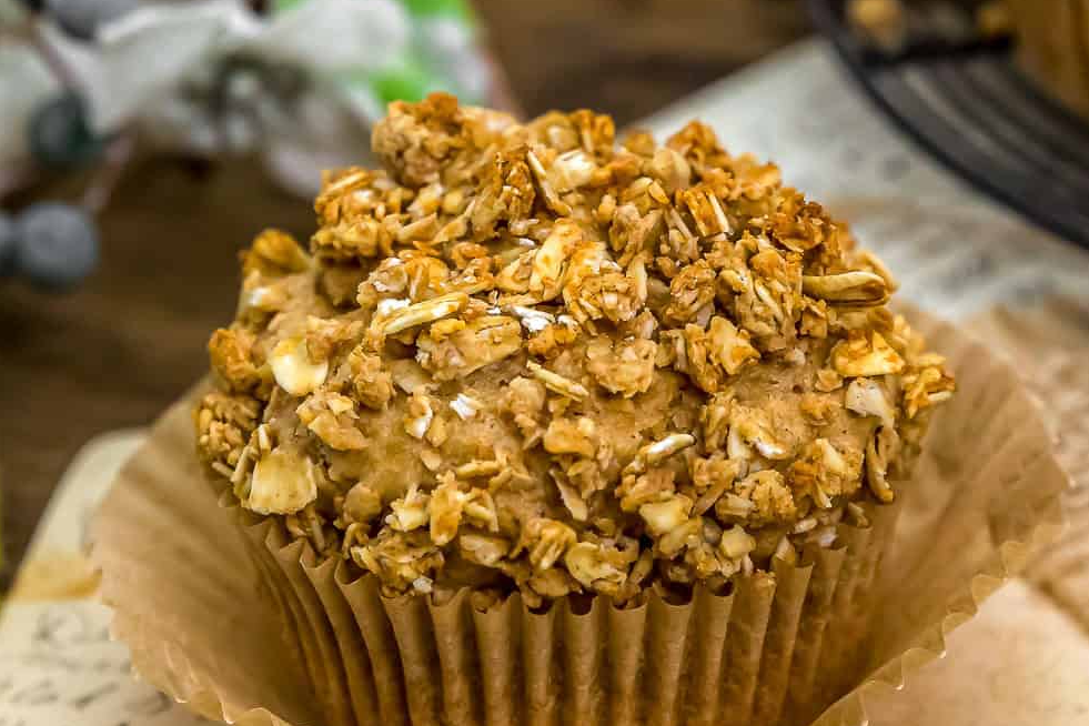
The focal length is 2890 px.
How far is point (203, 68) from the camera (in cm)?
38.7
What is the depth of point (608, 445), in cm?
29.3
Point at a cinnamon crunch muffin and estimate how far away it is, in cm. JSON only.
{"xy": [570, 456], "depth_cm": 29.2}
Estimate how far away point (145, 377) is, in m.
0.39
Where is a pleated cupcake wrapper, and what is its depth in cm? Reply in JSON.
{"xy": [560, 659], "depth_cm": 30.1}
